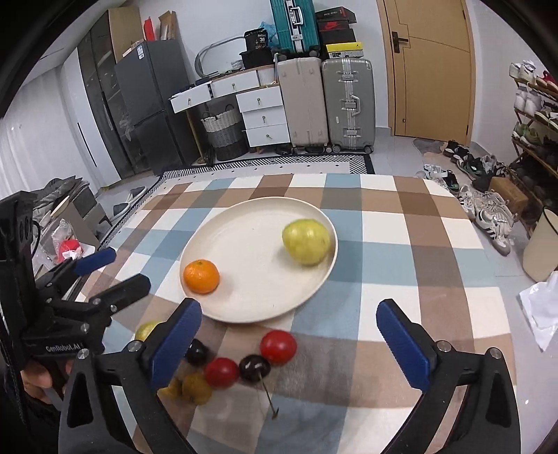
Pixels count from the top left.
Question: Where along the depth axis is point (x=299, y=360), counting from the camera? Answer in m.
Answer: Approximately 0.203 meters.

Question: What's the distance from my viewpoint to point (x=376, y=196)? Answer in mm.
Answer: That's 382 millimeters.

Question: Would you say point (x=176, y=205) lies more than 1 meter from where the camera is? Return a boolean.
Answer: false

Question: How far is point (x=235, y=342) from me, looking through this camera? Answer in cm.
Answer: 22.7 centimeters or so.

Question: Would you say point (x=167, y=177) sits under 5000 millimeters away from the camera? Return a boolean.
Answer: true

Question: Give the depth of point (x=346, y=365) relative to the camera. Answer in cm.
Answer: Estimated at 19.0 centimeters.

